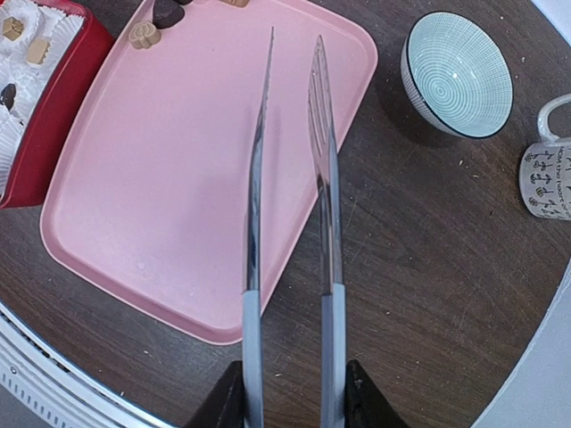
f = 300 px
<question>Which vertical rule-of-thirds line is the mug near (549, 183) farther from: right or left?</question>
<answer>left</answer>
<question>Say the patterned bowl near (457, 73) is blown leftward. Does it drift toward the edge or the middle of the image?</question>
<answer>the middle</answer>
